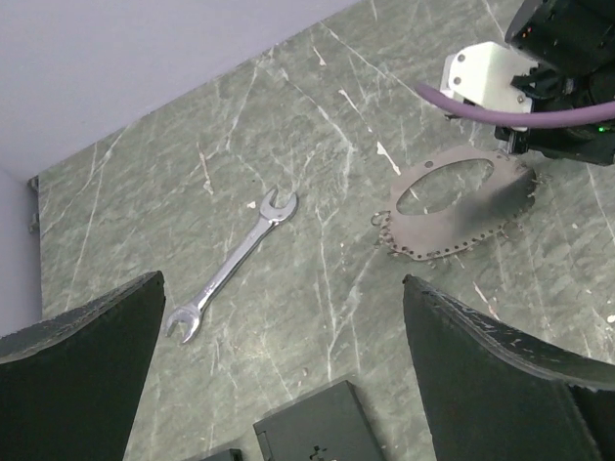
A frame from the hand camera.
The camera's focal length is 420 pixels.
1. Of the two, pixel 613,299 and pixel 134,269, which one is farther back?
pixel 134,269
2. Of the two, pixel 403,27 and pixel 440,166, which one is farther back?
pixel 403,27
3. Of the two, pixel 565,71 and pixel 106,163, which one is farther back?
pixel 106,163
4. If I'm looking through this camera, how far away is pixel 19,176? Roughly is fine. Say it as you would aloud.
seven hundred five millimetres
